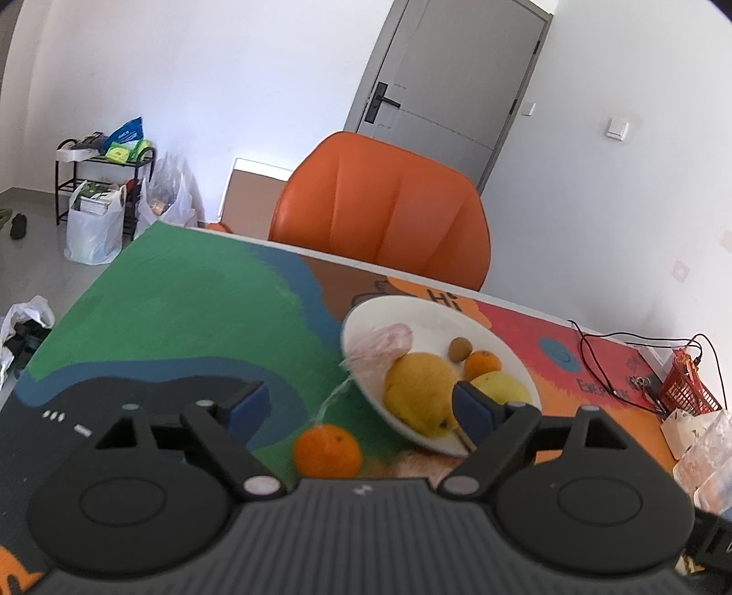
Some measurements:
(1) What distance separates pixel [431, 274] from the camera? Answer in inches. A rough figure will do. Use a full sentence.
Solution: The estimated depth of pixel [431, 274] from the camera is 29 inches.
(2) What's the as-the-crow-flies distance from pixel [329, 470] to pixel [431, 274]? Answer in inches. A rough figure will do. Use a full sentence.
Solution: The distance of pixel [329, 470] from pixel [431, 274] is about 24 inches.
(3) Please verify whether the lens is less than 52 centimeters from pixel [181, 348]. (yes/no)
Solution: Yes
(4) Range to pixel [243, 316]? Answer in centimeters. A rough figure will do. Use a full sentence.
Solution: The distance between the lens and pixel [243, 316] is 31 centimeters.
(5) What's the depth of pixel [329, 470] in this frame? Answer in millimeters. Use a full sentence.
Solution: Along the camera's viewing axis, pixel [329, 470] is 180 millimeters out.
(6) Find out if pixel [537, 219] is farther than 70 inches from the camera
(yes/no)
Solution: No
